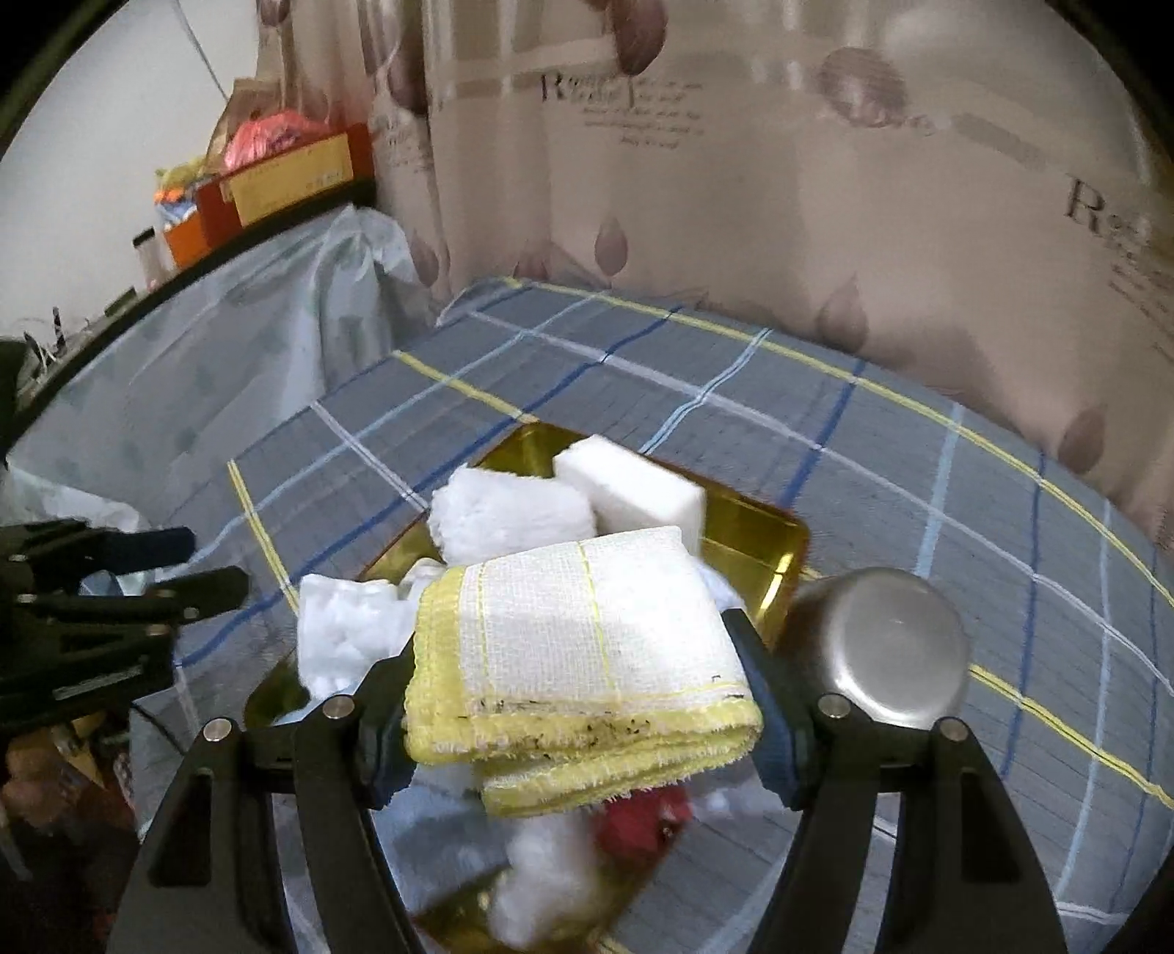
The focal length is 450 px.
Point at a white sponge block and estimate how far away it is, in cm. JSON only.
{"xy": [629, 492], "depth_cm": 19.3}
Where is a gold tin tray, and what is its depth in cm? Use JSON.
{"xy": [756, 544], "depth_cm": 22.8}
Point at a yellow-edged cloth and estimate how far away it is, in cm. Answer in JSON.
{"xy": [585, 671], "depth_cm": 8.7}
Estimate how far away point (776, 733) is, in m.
0.071
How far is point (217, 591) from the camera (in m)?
0.135
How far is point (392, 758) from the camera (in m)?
0.068
